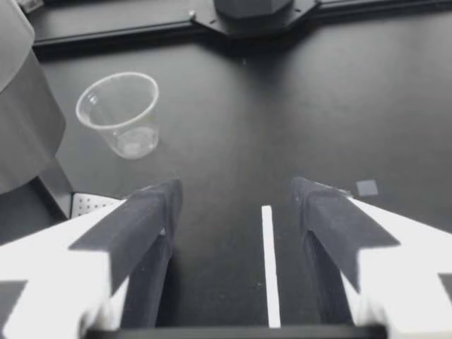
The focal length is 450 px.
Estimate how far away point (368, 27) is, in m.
0.597
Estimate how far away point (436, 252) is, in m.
0.068
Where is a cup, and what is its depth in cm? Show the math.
Position in the image: (116, 106)
Opposite edges: (117, 73), (117, 154)
Apparent span = 154 - 73 = 81 px
Actual span ≈ 9.2 cm
Distance from the camera = focal length × actual span / apparent span = 450 × 9.2 / 81 = 51.1 cm
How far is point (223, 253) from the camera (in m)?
0.423
